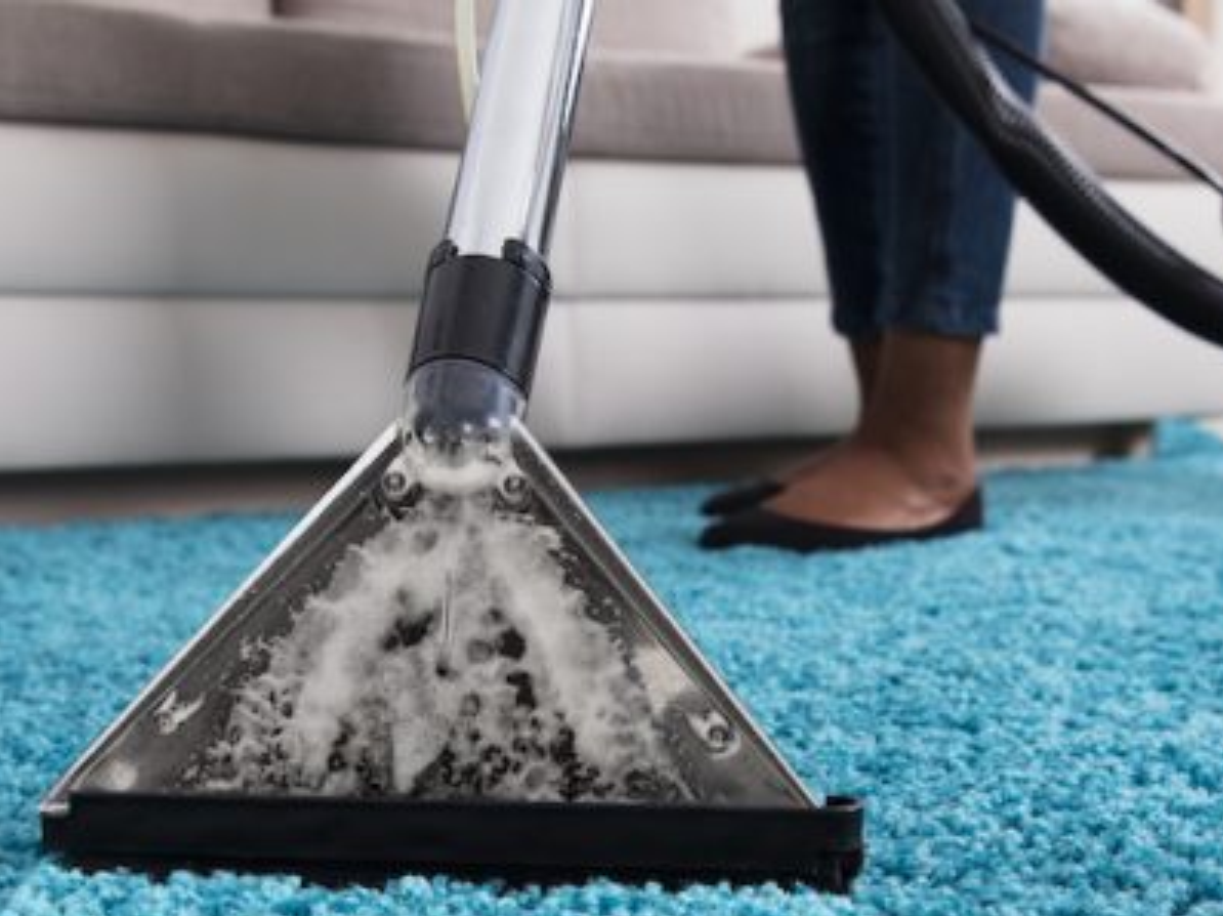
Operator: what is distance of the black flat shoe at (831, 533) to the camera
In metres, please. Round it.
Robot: 1.5
